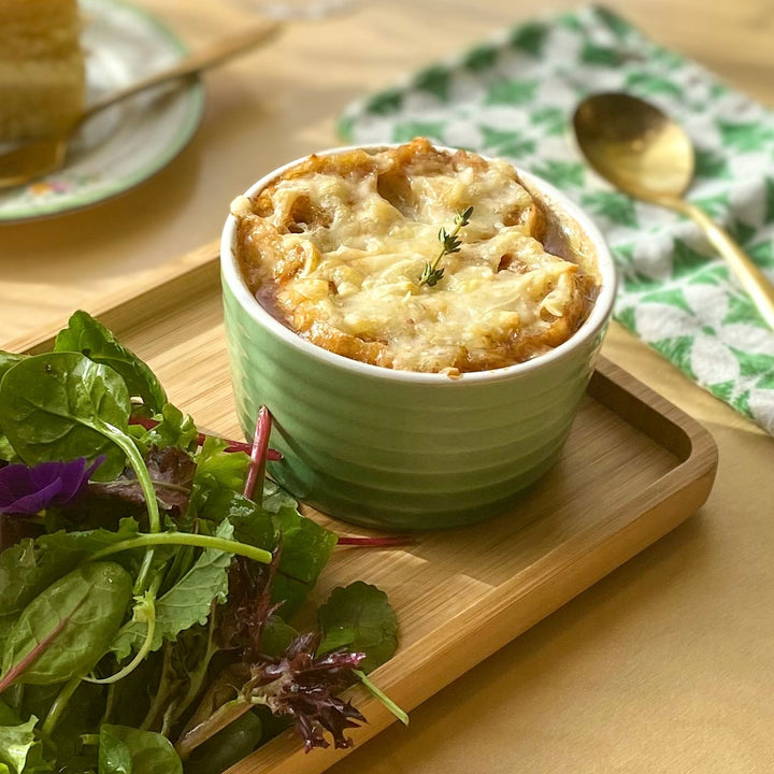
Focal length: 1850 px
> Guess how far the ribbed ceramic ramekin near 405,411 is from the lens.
0.45 m
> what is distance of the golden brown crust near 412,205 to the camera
0.50 m
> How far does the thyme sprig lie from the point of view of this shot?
0.47 m
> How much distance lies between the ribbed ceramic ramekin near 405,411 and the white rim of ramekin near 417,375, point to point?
0.01 m
